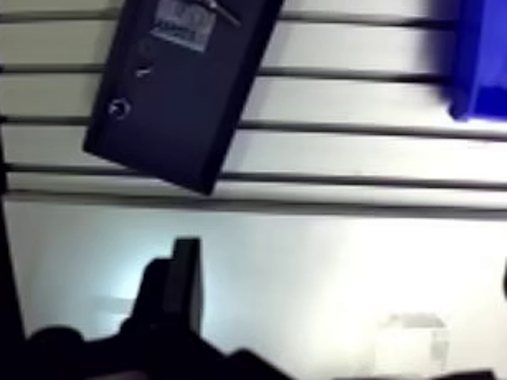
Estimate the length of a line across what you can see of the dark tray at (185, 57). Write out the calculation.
Physical span ≈ 12.5 cm
Opposite edges: (114, 36), (249, 83)
Apparent span = √((249 - 114)² + (83 - 36)²) = 143 px
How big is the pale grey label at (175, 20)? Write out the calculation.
Physical span ≈ 4.9 cm
Opposite edges: (156, 14), (209, 32)
Apparent span = √((209 - 156)² + (32 - 14)²) = 56 px
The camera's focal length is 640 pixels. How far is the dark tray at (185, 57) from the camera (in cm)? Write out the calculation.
Distance from the camera = focal length · physical span / apparent span = 640 · 12.5 / 143 = 55.9 cm
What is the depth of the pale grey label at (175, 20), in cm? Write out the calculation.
Distance from the camera = focal length · physical span / apparent span = 640 · 4.9 / 56 = 56.0 cm
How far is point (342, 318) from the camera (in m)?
0.626
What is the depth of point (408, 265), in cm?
60.1
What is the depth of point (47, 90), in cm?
57.4
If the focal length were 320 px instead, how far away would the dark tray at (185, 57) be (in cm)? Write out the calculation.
Distance from the camera = focal length · physical span / apparent span = 320 · 12.5 / 143 = 28.0 cm
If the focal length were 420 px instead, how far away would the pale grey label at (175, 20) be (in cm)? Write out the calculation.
Distance from the camera = focal length · physical span / apparent span = 420 · 4.9 / 56 = 36.8 cm
